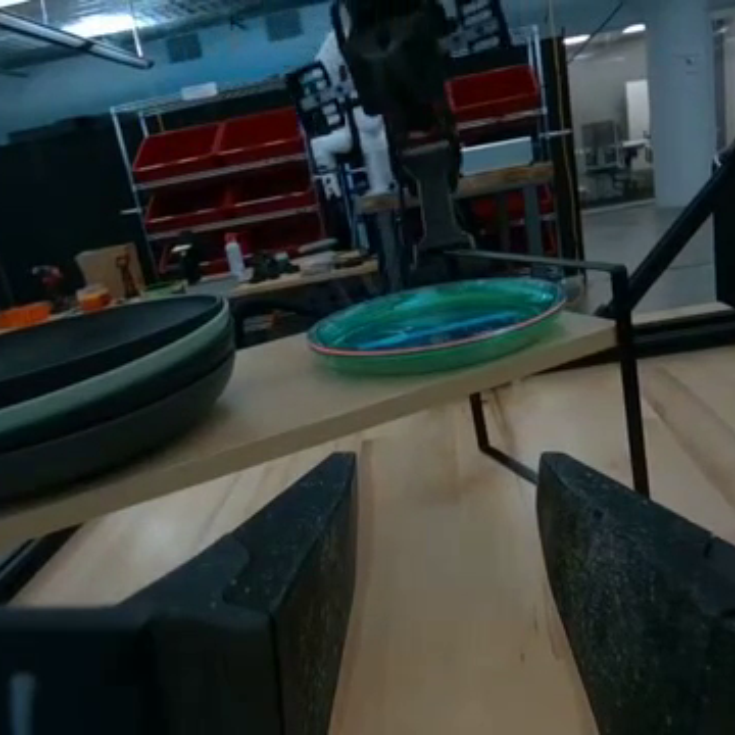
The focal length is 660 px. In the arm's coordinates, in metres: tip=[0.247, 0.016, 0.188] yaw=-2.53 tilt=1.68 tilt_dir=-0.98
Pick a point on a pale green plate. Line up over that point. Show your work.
Pale green plate: pixel (39, 407)
Spot straight below the gripper: below the picture
Offset right in the picture ≈ -0.152 m
Offset up in the picture ≈ 0.141 m
Picture right, in the arm's axes = (cos(yaw), sin(yaw)) = (cos(-2.53), sin(-2.53)) = (-0.819, -0.574)
Picture up, in the arm's axes = (-sin(yaw), cos(yaw)) = (0.574, -0.819)
Move = offset right × picture right + offset up × picture up = -0.152 × (-0.819, -0.574) + 0.141 × (0.574, -0.819) = (0.205, -0.028) m
Target = tip + move = (0.247, 0.016) + (0.205, -0.028) = (0.452, -0.012) m
Length of the move = √(0.205² + (-0.028)²) = 0.207 m
Lined up to begin with (within 0.02 m)? 0.207 ≥ 0.02, so no
